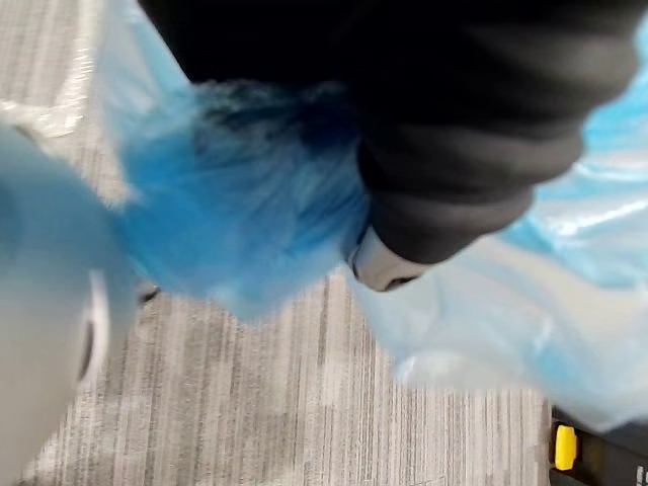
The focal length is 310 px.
depth at the blue bag @ (233, 222) - 4 inches.
camera range to the surface at (141, 452) - 19 inches.
the surface at (167, 343) z distance from camera - 20 inches.
the surface at (377, 467) z-depth - 26 inches.
shallower of the surface at (12, 80) and the surface at (516, 147) - The surface at (516, 147).
